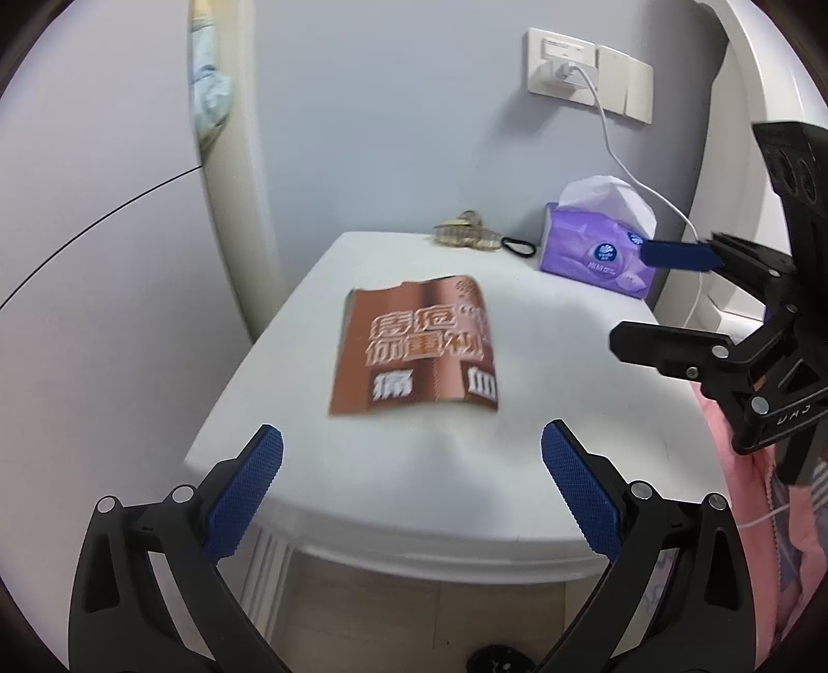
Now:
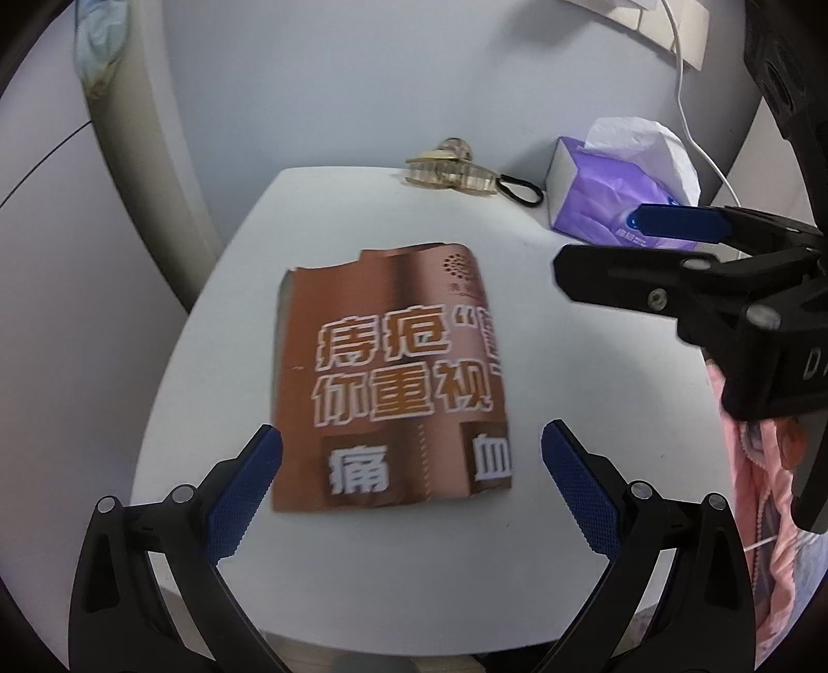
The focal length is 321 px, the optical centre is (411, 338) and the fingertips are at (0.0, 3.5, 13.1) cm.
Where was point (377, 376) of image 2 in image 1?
[409, 339]
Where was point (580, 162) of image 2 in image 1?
[555, 216]
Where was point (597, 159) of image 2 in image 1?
[571, 213]
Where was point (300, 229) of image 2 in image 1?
[359, 268]
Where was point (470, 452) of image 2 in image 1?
[466, 375]
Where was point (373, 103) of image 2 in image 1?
[410, 185]
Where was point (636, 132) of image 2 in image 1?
[594, 186]
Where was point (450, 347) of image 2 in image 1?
[456, 324]
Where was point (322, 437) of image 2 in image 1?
[371, 370]
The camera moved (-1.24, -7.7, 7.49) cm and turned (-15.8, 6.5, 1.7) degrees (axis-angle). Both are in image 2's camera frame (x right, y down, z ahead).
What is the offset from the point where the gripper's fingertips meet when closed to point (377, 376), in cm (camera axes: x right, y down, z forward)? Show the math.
Match in image 1: (409, 339)
Lens distortion: small
With the camera's turn undone = (409, 339) rotated by (15.8, -6.5, -1.7) degrees = (370, 248)
Shift in y = 248 − 376 = -128 px
Pixels from centre = 248 − 338 = -90 px
Depth = (focal length × move down − pixels from centre × move ahead) / shift = (321 × (-7.7) − (-90) × 7.49) / (-128) = (-2471.7 − (-674.1)) / (-128) = -1797.6 / (-128) = 14.0 cm
Right of the camera = (x − centre x) × depth / focal length = (377 − 411) × 14.0 / 321 = -1.5 cm
Down from the camera = (y − centre y) × depth / focal length = (376 − 338) × 14.0 / 321 = 1.7 cm
From the fingertips = (right, down, depth) − fingertips = (-1.5, 1.7, 14.0) − (0.0, 3.5, 13.1) = (-1.5, -1.8, 0.9) cm
If I closed now, would that point be between the fingertips? maybe
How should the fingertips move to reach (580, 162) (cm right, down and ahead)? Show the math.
Match in image 1: (555, 216)
Lens distortion: too large to triangulate
Depth by eye ≈ 18.8 cm
Right of the camera ≈ 12.7 cm
Down from the camera ≈ -13.1 cm
From the fingertips = (right, down, depth) − fingertips = (12.7, -13.1, 18.8) − (0.0, 3.5, 13.1) = (12.7, -16.6, 5.7) cm
If I closed now, would that point be between the fingertips? no
